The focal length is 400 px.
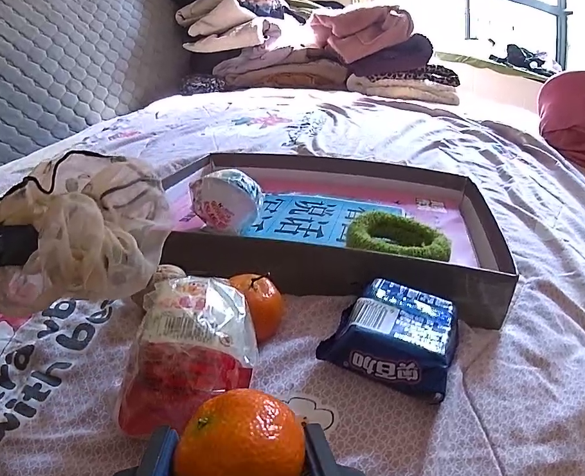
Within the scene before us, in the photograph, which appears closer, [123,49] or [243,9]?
[123,49]

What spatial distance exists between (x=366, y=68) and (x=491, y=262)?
3.693 feet

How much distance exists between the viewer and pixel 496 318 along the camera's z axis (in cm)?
21.8

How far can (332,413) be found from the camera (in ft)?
0.531

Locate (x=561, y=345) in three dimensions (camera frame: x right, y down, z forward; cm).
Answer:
(17.2, 5.4, 20.1)

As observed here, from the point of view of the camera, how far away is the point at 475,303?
21.9cm

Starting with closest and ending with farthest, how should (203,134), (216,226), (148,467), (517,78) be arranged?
1. (148,467)
2. (216,226)
3. (203,134)
4. (517,78)

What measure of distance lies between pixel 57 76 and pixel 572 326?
113.3cm

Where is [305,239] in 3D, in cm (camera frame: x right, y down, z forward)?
(1.0, 0.1, 30.7)

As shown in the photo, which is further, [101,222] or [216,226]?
[216,226]

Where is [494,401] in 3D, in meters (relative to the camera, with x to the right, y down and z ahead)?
(0.103, 0.073, 0.165)

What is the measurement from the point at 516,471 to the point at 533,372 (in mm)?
67

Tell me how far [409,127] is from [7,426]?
0.737 m

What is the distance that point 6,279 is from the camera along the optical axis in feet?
0.464

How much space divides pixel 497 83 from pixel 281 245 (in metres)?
2.944

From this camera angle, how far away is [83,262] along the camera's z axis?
151 millimetres

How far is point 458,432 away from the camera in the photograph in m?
0.149

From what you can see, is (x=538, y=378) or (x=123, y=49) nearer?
(x=538, y=378)

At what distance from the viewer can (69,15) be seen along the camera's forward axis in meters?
0.879

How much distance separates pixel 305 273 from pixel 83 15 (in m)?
1.160

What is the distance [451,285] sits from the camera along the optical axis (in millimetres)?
219

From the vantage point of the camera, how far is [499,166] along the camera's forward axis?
0.545 meters

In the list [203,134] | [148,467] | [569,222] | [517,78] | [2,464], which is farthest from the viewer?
[517,78]
